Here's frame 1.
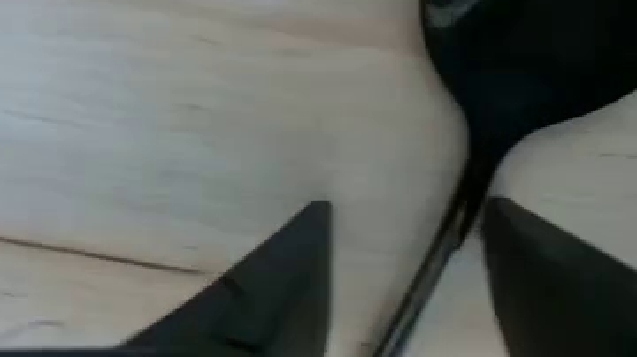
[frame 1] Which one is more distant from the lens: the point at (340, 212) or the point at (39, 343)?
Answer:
point at (39, 343)
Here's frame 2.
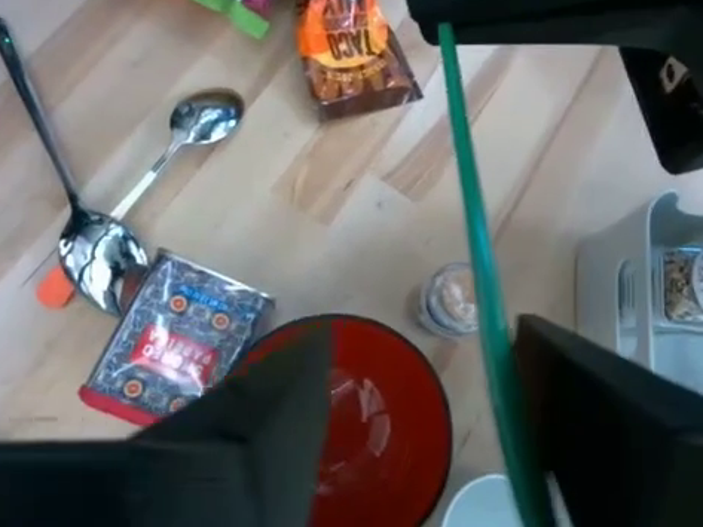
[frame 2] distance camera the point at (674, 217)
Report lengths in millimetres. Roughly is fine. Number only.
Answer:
277
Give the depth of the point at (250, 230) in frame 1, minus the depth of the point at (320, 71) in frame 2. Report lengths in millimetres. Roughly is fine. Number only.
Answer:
-206
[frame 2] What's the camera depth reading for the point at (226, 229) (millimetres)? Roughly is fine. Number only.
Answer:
303
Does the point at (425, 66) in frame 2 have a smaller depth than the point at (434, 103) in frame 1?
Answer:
No.
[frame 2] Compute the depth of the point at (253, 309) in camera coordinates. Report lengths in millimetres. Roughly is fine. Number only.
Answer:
251
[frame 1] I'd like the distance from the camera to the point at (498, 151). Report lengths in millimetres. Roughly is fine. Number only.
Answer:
94
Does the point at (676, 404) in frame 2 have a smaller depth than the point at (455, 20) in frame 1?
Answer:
Yes.
